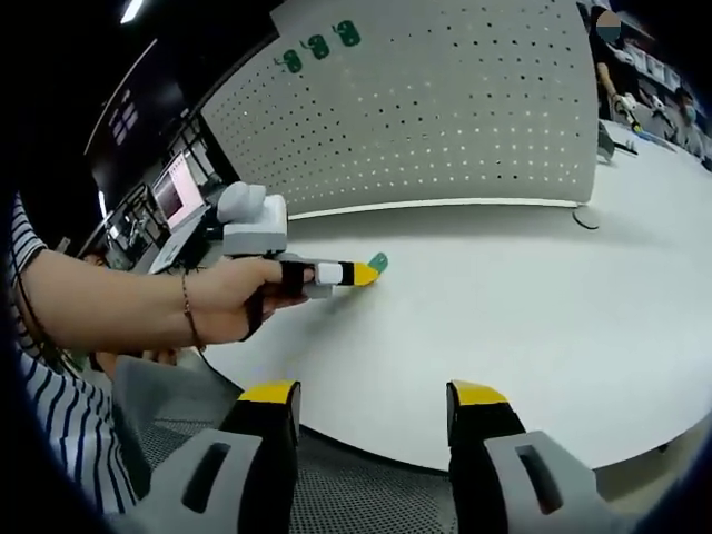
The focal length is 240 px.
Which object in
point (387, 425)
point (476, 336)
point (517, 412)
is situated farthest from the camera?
point (476, 336)

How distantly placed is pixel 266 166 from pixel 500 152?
0.449 m

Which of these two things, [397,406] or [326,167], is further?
[326,167]

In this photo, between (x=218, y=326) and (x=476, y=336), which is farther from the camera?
(x=476, y=336)

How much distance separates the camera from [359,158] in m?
0.362

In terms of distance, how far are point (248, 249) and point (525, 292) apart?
0.289 m

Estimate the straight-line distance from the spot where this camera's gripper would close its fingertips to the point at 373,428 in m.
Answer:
0.108

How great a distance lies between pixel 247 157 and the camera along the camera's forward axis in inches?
16.86

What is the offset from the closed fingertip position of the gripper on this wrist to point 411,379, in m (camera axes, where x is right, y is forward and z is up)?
(0.028, 0.081, -0.048)

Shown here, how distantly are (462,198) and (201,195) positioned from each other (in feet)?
2.528

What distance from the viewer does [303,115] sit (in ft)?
1.050

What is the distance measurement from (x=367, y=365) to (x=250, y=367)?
6.96 inches

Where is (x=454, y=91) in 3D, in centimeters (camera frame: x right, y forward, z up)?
(11.0, 22.5, 23.7)

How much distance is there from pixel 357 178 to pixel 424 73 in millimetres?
221

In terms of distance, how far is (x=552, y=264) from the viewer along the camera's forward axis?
0.226 m

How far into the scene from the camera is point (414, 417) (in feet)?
0.596

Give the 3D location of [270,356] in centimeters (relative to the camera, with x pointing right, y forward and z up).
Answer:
(-13.5, 28.6, -11.4)

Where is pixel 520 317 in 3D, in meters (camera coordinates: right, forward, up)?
(0.156, 0.206, -0.046)

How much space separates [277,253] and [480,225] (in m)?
0.275

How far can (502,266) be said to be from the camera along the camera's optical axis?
0.255 m

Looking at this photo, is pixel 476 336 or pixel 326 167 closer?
pixel 476 336

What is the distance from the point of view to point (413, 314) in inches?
10.20

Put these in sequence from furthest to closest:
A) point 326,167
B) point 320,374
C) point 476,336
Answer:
1. point 326,167
2. point 320,374
3. point 476,336

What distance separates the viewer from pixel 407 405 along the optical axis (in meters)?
0.192

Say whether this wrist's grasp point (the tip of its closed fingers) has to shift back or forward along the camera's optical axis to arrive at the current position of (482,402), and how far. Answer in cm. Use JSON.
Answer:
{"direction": "back", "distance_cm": 5.0}

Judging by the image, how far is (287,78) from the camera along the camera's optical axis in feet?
0.872

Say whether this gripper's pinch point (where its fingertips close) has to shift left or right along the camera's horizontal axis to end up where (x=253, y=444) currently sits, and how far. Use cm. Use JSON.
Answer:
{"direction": "left", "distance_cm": 4.8}
